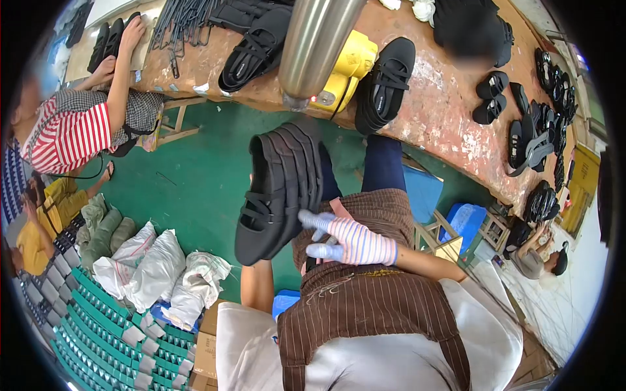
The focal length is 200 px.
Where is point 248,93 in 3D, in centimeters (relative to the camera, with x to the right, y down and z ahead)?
(-15.7, -27.5, 46.9)

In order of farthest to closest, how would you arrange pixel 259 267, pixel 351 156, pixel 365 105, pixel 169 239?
pixel 169 239 → pixel 351 156 → pixel 365 105 → pixel 259 267

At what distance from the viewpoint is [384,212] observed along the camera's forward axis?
49.2 centimetres

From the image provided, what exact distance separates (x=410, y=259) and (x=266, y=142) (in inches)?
11.76

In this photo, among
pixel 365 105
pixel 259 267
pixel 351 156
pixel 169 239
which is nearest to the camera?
pixel 259 267

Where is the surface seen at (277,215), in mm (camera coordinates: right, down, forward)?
(-49, 31, 324)

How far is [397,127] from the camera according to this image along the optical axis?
0.537 meters

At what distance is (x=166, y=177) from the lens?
126.8 cm

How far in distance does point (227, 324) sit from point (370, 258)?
256 mm

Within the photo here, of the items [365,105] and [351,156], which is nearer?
[365,105]

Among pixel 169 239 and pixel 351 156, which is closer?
pixel 351 156

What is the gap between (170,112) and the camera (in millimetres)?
1035

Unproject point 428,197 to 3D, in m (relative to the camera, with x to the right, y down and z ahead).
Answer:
(0.557, 0.004, 0.806)

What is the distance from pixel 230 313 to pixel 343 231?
0.240 meters

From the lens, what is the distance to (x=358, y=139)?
123.5 cm

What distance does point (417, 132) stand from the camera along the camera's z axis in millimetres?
545

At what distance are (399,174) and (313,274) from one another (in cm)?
44.3

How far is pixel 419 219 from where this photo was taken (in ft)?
2.731

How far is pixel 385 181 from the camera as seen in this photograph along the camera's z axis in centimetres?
60.9

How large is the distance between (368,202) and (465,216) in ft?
5.420

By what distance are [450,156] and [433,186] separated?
261 millimetres

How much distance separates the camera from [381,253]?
280mm
